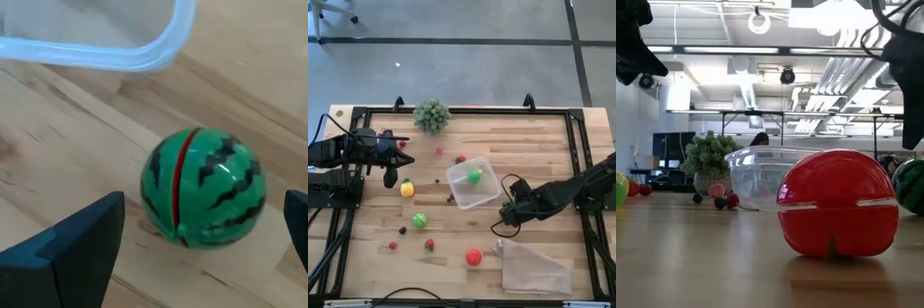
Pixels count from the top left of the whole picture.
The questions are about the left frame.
Q1. What is the forward (approach-axis) distance from the jaw tips to the striped melon ball near [201, 186]?
A: 4.5 cm
B: 1.0 cm
C: 2.2 cm
A1. B

